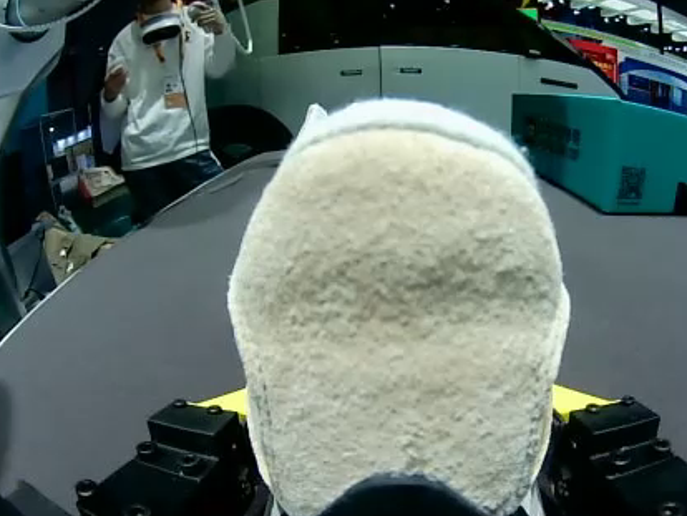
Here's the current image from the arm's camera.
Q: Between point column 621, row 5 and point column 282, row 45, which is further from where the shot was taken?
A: point column 621, row 5
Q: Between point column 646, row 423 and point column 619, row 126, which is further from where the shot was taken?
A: point column 619, row 126
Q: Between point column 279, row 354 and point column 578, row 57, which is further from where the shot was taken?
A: point column 578, row 57
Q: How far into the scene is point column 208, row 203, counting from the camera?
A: 51.9 centimeters
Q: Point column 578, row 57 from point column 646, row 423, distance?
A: 311.2 centimeters
